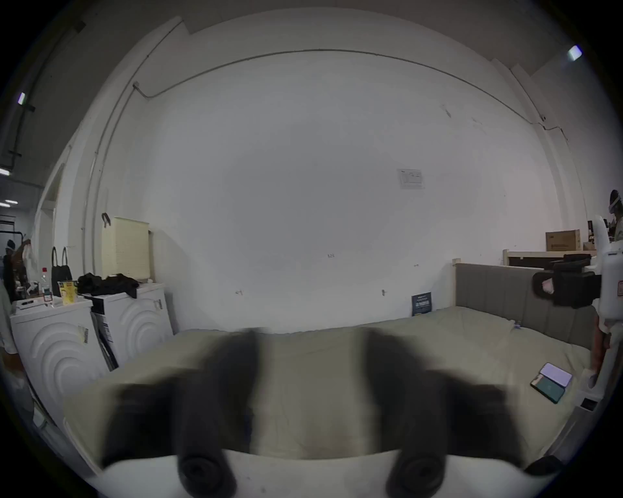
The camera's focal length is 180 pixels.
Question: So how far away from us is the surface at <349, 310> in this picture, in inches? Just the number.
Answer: 45.9

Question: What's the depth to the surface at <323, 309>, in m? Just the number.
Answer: 1.168

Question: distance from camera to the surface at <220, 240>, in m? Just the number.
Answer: 1.188

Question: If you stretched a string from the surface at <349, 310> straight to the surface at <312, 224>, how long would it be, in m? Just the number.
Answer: 0.618

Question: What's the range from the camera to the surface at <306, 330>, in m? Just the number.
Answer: 1.160

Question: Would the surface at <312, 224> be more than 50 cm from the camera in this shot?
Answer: yes

